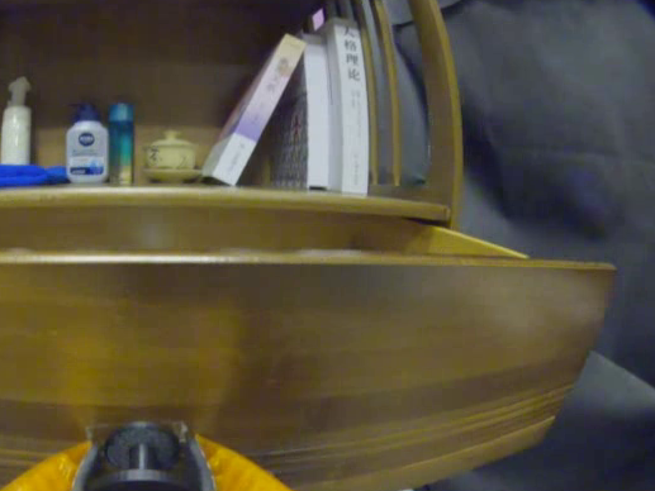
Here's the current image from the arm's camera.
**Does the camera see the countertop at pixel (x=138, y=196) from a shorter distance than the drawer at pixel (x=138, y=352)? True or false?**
False

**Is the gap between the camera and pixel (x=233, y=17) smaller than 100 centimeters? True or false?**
True

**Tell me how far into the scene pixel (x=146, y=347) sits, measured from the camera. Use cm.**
12.1

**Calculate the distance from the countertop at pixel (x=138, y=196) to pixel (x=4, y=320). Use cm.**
18.0

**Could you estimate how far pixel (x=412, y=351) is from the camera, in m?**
0.169

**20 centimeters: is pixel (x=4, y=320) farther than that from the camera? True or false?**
False

